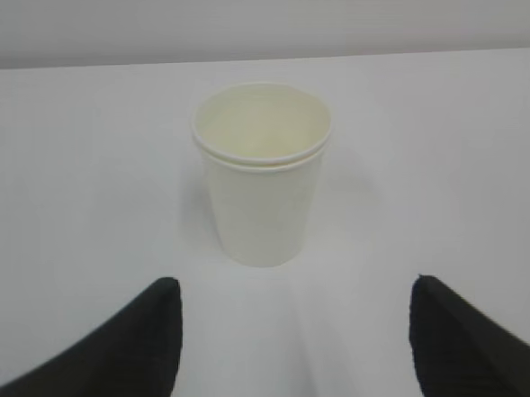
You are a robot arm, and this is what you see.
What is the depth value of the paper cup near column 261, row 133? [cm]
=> 26.4 cm
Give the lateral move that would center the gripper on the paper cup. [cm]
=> 2.0 cm left
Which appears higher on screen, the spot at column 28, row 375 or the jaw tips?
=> the jaw tips
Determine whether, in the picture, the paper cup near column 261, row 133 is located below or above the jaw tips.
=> above
